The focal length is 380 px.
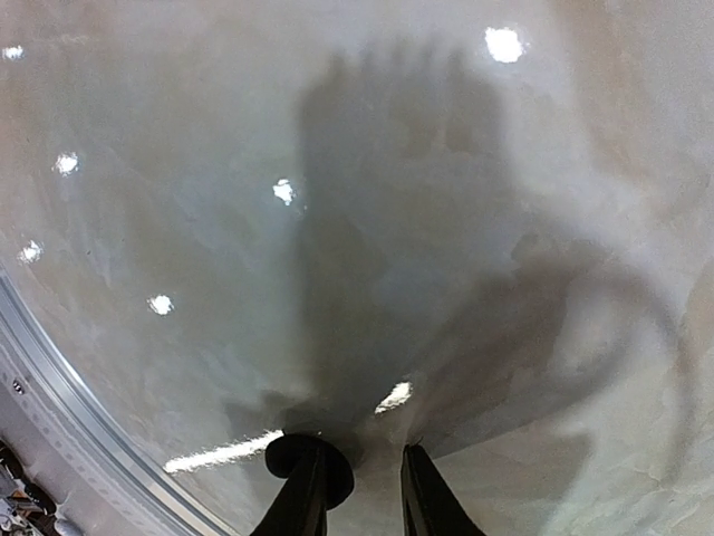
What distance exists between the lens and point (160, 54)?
67mm

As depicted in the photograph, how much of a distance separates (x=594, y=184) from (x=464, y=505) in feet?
0.326

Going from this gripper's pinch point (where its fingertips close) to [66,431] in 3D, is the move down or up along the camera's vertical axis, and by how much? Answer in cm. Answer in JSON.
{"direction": "down", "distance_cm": 4.2}

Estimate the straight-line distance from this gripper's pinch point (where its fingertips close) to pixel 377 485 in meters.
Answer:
0.019

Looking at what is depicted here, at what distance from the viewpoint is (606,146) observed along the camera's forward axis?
2.18 inches

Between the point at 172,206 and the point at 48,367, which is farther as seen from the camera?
the point at 48,367

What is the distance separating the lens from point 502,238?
0.067 m

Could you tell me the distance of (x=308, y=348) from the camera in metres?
0.087

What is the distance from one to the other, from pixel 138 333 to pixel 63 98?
7.4 centimetres

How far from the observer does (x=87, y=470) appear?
0.584 feet

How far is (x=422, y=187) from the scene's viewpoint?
6.7cm

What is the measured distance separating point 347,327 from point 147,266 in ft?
0.182

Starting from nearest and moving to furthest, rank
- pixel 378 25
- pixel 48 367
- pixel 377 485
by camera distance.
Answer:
pixel 378 25 → pixel 377 485 → pixel 48 367

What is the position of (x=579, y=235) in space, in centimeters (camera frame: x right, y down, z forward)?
(4.1, -0.6, 6.3)

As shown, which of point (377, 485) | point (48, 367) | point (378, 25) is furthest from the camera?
point (48, 367)

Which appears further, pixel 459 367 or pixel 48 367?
pixel 48 367

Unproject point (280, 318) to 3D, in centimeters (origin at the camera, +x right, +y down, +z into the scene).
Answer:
(-1.8, 1.2, 8.6)

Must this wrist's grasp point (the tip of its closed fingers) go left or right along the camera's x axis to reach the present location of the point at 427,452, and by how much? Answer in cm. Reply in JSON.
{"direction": "right", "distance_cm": 1.7}

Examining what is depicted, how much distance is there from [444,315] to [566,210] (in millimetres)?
32

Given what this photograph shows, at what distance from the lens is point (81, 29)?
0.067 m

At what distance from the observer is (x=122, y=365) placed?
0.370ft

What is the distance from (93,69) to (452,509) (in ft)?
0.424

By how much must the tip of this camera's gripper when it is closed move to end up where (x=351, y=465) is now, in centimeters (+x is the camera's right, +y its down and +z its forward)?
(-0.3, 0.6, 0.9)

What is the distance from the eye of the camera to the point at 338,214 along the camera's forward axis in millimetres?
73

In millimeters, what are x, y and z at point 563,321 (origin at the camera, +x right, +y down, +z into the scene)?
(42, 11, 70)

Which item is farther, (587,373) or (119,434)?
(119,434)

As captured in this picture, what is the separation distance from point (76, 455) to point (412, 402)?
8.79 inches
